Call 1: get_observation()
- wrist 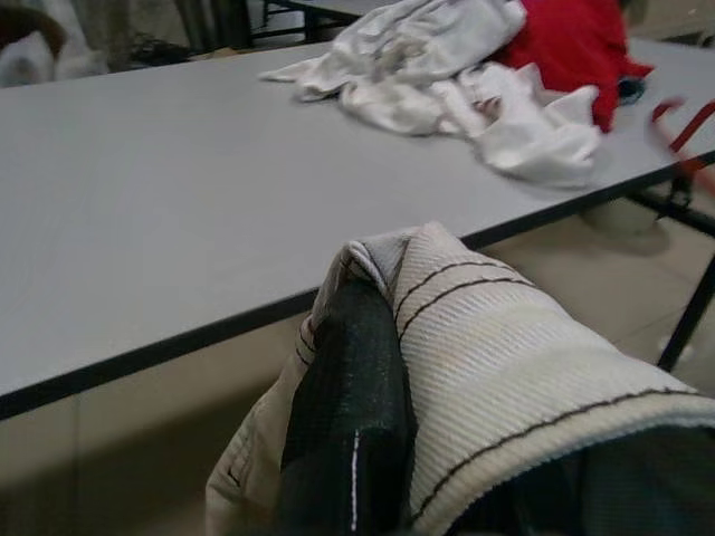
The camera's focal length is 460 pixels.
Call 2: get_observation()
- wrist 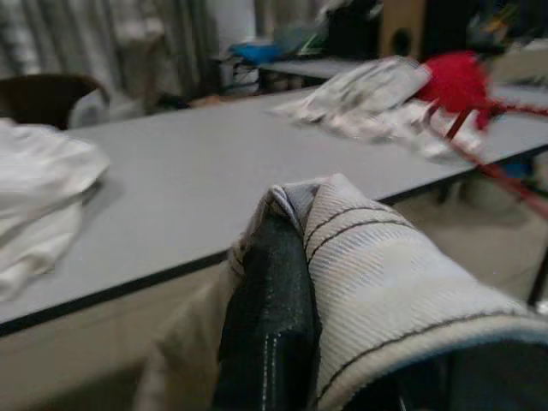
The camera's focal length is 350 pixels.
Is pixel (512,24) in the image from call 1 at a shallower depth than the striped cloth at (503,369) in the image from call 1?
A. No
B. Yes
A. No
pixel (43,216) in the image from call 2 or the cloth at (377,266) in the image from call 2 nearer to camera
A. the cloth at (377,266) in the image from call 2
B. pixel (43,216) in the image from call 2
A. the cloth at (377,266) in the image from call 2
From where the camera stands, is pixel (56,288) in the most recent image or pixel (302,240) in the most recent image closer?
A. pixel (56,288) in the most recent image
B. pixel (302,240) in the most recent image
B. pixel (302,240) in the most recent image
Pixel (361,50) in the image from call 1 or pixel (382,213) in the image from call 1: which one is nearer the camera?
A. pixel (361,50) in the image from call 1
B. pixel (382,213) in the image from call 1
B. pixel (382,213) in the image from call 1
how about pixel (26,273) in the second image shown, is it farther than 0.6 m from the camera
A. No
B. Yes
A. No
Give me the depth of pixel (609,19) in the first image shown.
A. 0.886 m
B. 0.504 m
B. 0.504 m
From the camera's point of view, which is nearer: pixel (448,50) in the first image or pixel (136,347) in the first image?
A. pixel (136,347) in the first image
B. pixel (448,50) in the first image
A. pixel (136,347) in the first image
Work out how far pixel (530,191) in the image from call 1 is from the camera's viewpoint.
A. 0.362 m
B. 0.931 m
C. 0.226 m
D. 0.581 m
A. 0.362 m
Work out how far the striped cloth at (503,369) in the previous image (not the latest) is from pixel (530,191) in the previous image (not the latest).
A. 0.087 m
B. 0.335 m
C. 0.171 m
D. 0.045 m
B. 0.335 m
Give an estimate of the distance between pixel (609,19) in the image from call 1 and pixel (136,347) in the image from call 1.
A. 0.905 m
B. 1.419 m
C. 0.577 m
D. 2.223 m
C. 0.577 m
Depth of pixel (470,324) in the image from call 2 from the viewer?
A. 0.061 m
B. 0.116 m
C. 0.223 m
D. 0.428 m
A. 0.061 m
